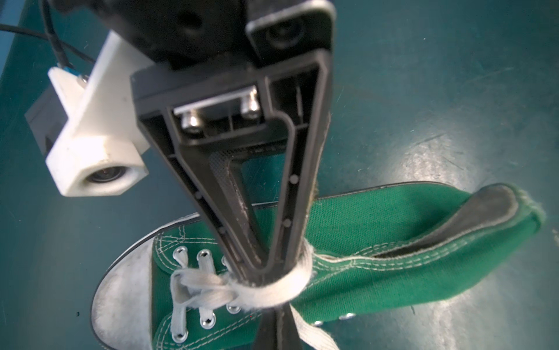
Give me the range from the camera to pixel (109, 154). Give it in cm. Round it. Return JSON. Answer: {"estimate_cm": 8}
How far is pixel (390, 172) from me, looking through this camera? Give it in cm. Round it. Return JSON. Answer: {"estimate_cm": 15}
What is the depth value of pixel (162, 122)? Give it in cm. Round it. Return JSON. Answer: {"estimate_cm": 7}
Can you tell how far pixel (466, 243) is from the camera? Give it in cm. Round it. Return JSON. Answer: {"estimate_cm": 9}
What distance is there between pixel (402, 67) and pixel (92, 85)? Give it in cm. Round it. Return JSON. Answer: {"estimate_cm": 21}
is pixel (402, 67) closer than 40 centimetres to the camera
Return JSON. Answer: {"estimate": true}
